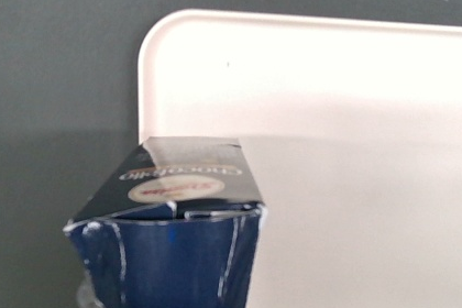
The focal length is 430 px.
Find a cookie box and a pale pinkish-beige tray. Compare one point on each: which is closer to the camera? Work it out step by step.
Cookie box: pixel (179, 282), depth ≈ 8.3 cm
Pale pinkish-beige tray: pixel (394, 184), depth ≈ 29.3 cm
Comparison: 8.3 < 29.3
Closer: cookie box
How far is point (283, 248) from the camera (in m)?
0.30
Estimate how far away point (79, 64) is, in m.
0.26
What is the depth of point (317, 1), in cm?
25.5
